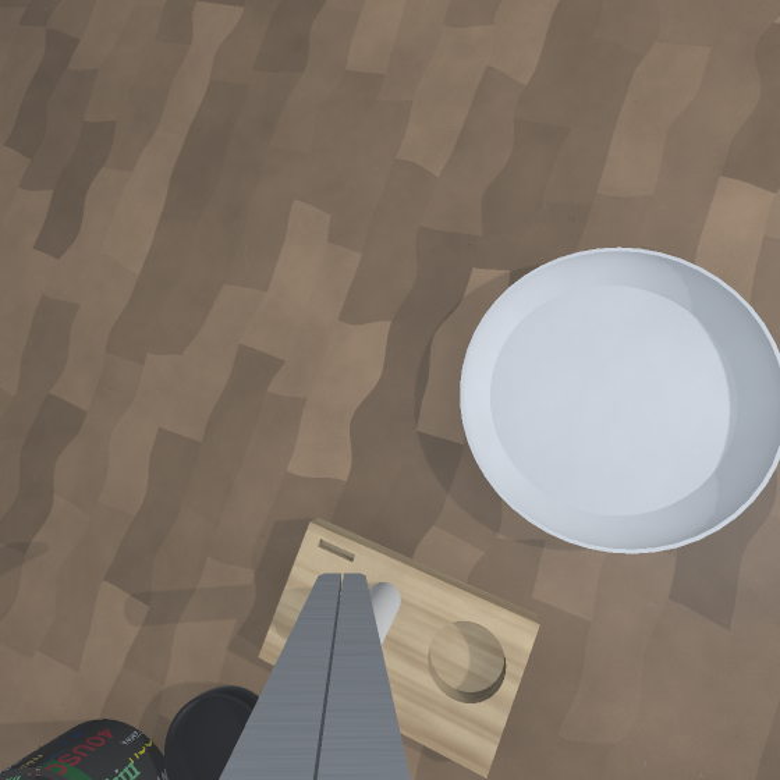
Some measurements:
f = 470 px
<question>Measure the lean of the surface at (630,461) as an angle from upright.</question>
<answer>90 degrees</answer>
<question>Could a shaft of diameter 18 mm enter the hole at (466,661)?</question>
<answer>yes</answer>
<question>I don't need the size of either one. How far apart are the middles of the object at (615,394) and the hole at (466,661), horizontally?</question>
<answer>147 mm</answer>
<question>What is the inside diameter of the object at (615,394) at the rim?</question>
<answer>145 mm</answer>
